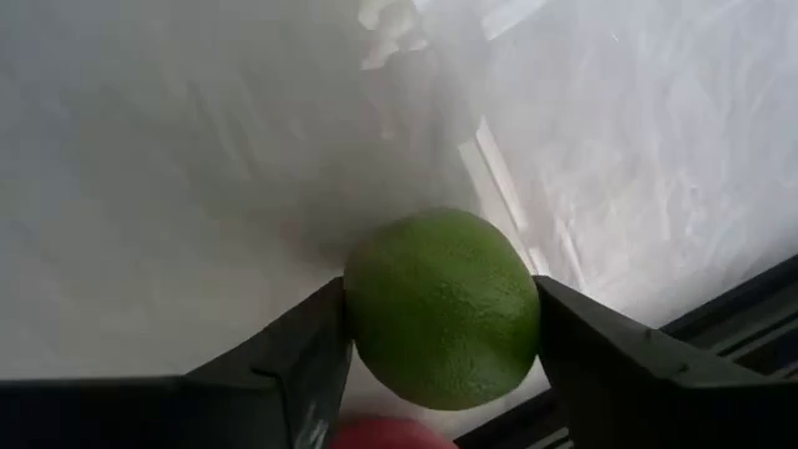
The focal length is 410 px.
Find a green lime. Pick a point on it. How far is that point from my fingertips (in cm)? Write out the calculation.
Where the fingertips would meet: pixel (445, 294), depth: about 10.9 cm
Green lime: pixel (444, 306), depth: about 8.2 cm
Forward = object depth - fingertip depth = 8.2 - 10.9 = -2.7 cm
Right of the fingertips: about -0.3 cm
Down from the fingertips: about -0.2 cm
Straight-line distance = sqrt(forward^2 + right^2 + down^2) = sqrt((-2.7)^2 + (-0.3)^2 + (-0.2)^2) = 2.7 cm
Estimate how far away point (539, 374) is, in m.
0.175
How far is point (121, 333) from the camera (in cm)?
11.4
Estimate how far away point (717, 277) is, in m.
0.172
